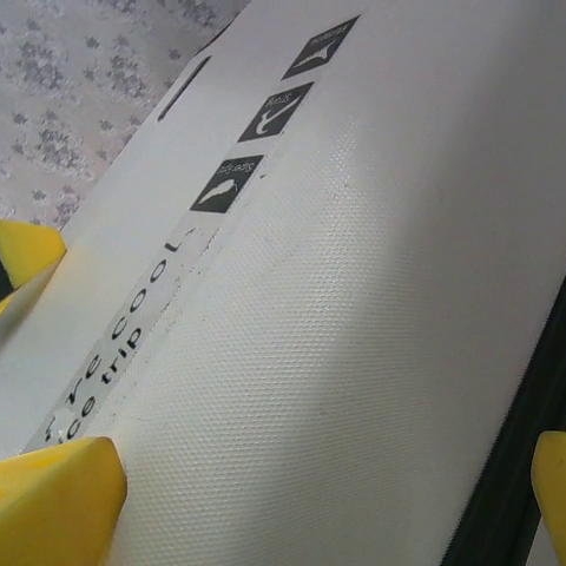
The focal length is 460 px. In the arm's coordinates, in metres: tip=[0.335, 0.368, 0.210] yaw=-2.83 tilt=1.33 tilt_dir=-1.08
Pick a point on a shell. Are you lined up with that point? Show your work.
Shell: at (355, 295)
Going straight down, the gripper lands at: (326, 457)
Gap right in the picture ≈ 0.022 m
Gap up in the picture ≈ 0.018 m
Picture right, in the arm's axes = (cos(yaw), sin(yaw)) = (cos(-2.83), sin(-2.83)) = (-0.952, -0.307)
Picture up, in the arm's axes = (-sin(yaw), cos(yaw)) = (0.307, -0.952)
Move = gap right × picture right + gap up × picture up = 0.022 × (-0.952, -0.307) + 0.018 × (0.307, -0.952) = (-0.015, -0.024) m
Goal = tip + move = (0.335, 0.368) + (-0.015, -0.024) = (0.320, 0.344) m
Length of the move = √((-0.015)² + (-0.024)²) = 0.028 m
Lined up (within 0.02 m)? 0.028 ≥ 0.02, so no
